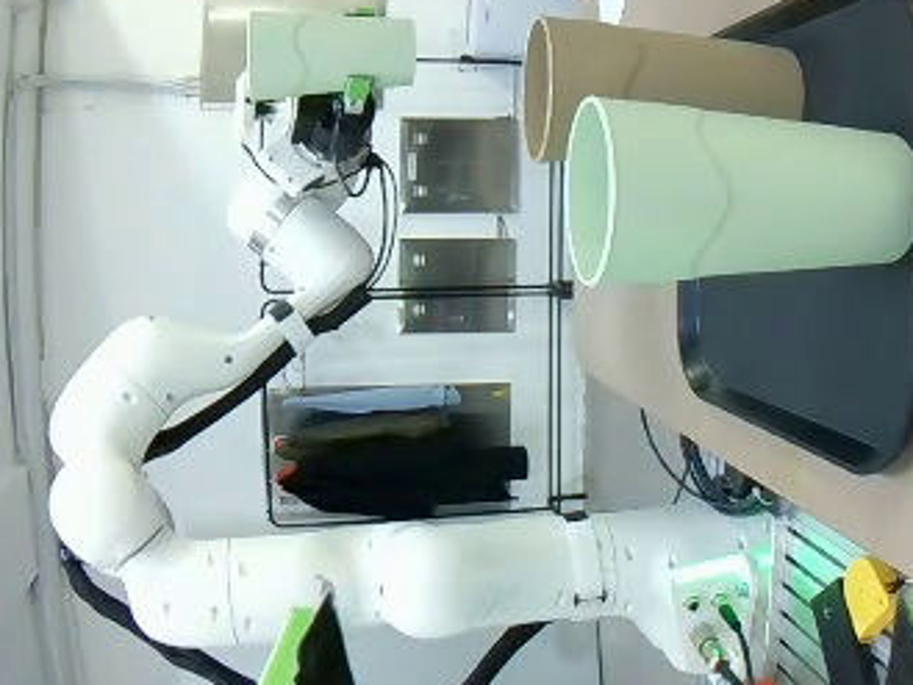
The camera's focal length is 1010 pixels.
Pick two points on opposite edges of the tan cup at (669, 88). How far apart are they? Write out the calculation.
Actual span ≈ 16.7 cm
Opposite edges: (525, 88), (803, 88)
Span in the image = 803 - 525 = 278 px
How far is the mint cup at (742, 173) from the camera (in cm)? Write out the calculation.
Actual span ≈ 7.2 cm
Opposite edges: (742, 115), (742, 273)
Span in the image = 273 - 115 = 158 px
Distance from the camera = focal length * actual span / span in the image = 1010 * 7.2 / 158 = 46.0 cm
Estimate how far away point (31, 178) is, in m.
3.738
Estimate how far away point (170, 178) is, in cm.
401.2
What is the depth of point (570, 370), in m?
4.369
